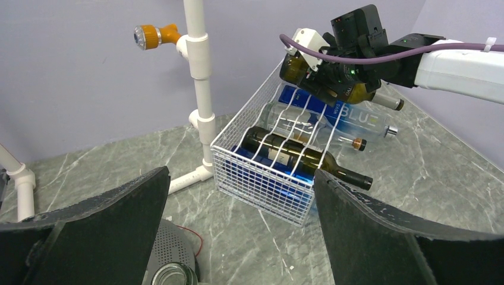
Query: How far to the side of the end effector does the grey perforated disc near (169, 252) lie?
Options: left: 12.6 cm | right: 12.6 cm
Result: left: 12.6 cm
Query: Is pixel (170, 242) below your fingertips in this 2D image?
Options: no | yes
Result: yes
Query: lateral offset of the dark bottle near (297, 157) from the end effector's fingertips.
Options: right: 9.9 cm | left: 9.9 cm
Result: right: 9.9 cm
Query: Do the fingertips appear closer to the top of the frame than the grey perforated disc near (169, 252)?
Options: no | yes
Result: yes
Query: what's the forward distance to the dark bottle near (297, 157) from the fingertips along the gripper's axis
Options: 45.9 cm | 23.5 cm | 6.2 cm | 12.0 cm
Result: 23.5 cm
